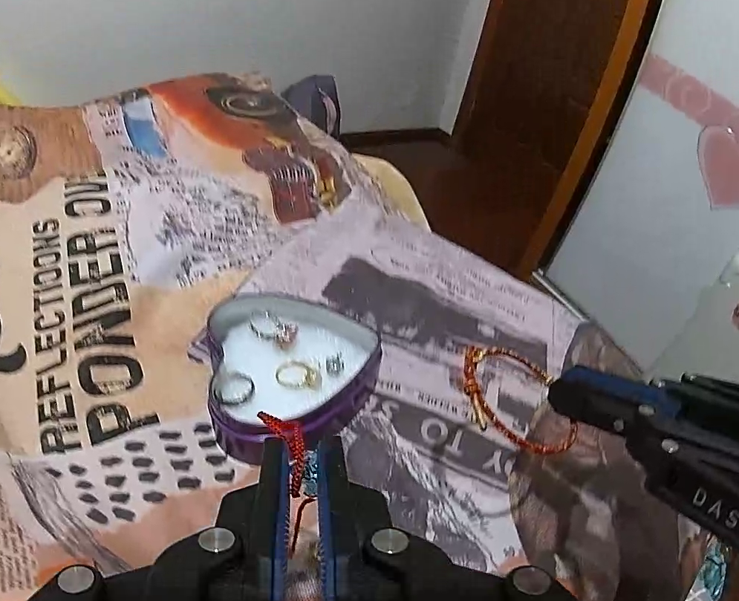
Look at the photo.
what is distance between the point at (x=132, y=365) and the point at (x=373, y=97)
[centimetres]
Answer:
about 190.3cm
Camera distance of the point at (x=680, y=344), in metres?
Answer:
about 0.874m
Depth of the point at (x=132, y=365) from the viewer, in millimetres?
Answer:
about 252mm
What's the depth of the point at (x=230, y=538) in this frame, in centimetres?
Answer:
about 7.5cm
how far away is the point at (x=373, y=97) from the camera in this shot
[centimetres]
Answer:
about 189.7cm
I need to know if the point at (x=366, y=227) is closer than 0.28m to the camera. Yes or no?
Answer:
no
